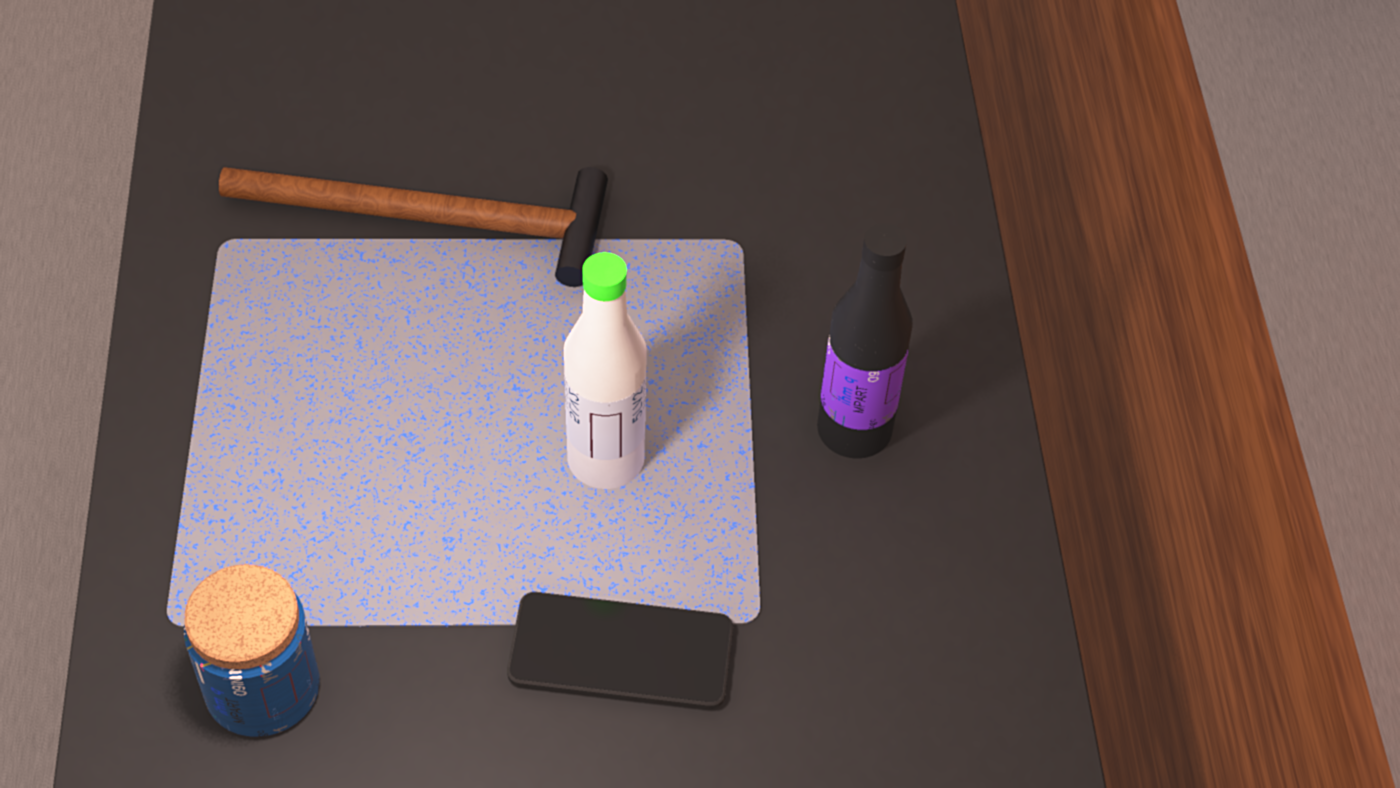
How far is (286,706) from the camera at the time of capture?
4.777 feet

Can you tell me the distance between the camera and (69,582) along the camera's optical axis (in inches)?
94.13

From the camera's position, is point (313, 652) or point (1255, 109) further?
point (1255, 109)

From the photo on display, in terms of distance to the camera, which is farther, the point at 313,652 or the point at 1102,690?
the point at 1102,690

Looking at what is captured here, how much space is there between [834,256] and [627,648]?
0.417 m

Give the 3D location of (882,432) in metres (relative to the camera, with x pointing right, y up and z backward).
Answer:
(0.141, -0.030, -1.619)

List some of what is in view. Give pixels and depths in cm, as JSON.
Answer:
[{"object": "jar", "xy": [251, 650], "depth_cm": 139.5}, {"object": "hammer", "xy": [442, 209], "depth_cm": 174.1}]

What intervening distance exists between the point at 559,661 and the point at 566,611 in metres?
0.042

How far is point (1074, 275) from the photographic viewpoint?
1978 millimetres

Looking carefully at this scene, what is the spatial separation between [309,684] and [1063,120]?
3.094ft

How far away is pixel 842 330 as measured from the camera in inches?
60.18

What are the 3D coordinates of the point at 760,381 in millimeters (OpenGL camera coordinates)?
(49, 10, -1678)

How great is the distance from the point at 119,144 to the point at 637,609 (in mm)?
1522

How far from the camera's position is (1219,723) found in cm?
157.4

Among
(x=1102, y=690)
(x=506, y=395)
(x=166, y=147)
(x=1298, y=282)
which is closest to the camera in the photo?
(x=506, y=395)

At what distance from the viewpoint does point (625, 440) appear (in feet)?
5.133

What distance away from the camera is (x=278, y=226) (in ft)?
5.762

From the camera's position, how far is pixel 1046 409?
2.111m
